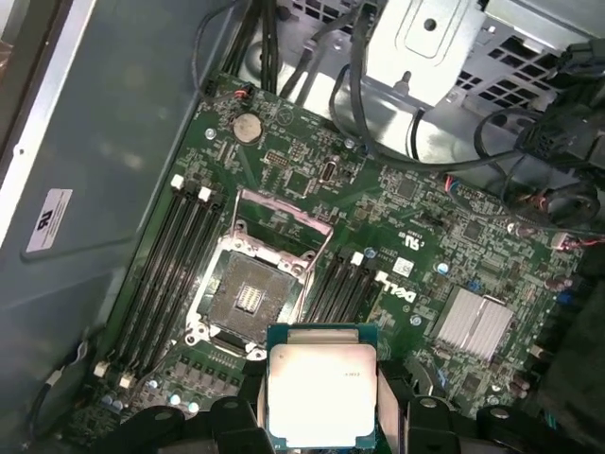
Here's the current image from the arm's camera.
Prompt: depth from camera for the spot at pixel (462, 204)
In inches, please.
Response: 10.6

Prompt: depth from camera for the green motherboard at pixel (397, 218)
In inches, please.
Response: 10.9

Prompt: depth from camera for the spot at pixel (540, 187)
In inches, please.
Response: 11.2

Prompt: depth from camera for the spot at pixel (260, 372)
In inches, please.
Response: 5.4

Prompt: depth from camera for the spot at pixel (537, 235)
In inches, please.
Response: 11.0

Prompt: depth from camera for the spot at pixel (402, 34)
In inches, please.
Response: 7.4

